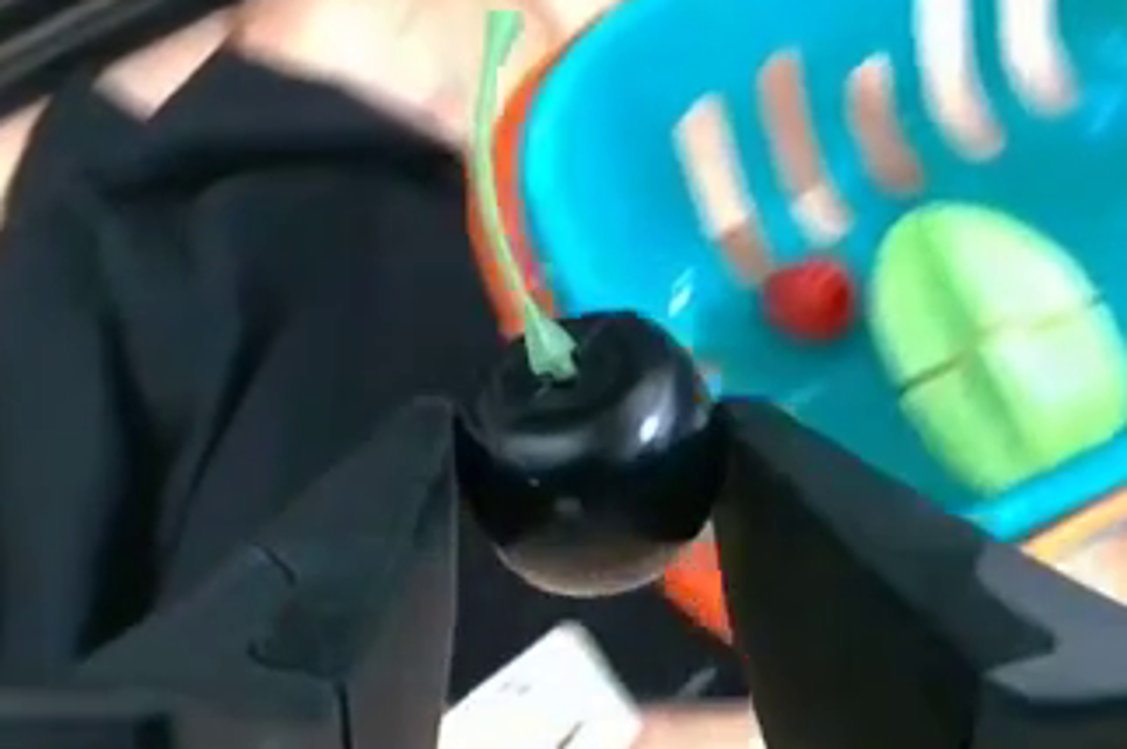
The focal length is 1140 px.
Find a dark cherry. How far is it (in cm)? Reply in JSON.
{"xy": [596, 446], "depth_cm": 9.4}
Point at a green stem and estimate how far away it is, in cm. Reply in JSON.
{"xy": [551, 351], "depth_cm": 10.1}
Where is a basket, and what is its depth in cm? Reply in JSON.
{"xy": [932, 40], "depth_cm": 32.7}
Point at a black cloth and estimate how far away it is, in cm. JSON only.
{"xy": [225, 299], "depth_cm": 36.4}
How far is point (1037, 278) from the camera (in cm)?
26.6
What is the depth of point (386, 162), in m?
0.385
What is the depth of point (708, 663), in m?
0.280
